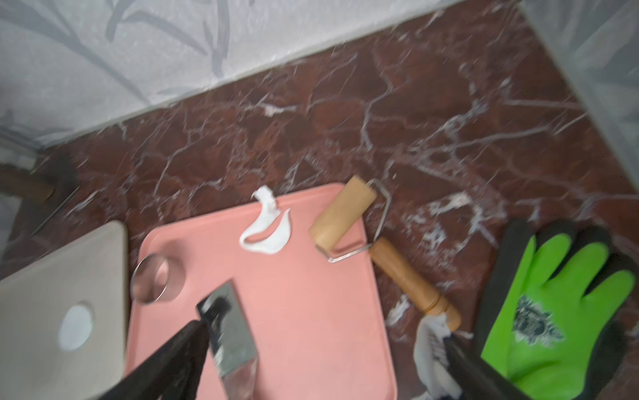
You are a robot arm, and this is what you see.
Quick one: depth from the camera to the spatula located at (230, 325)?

About 32.2 cm from the camera.

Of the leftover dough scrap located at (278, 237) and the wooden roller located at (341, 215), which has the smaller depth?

That's the wooden roller.

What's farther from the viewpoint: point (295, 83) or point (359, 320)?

Point (295, 83), by depth.

